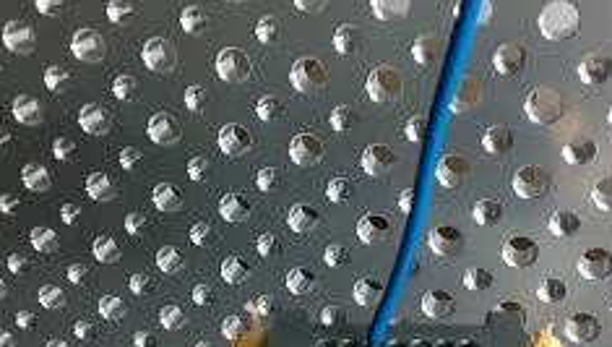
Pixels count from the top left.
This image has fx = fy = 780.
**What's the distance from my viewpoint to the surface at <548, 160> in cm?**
Roughly 19.4 cm

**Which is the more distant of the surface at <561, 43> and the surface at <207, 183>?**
The surface at <207, 183>

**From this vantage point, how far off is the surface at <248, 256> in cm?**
Roughly 22.8 cm

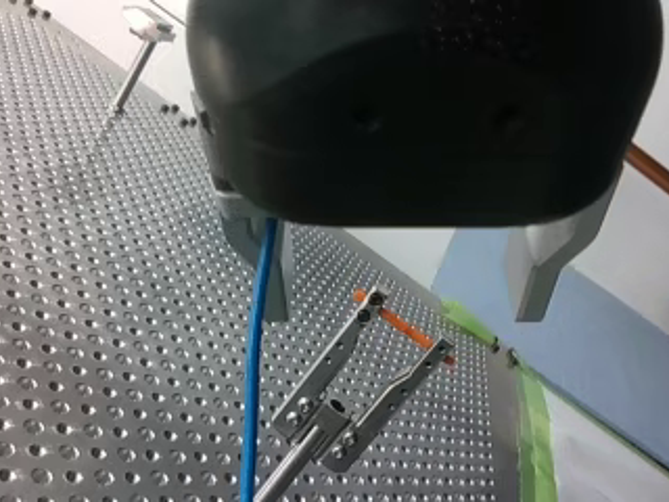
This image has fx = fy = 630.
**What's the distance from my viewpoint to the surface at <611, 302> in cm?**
Roughly 126.5 cm

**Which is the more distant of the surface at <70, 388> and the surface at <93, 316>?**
The surface at <93, 316>

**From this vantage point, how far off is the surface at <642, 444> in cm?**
Roughly 85.1 cm

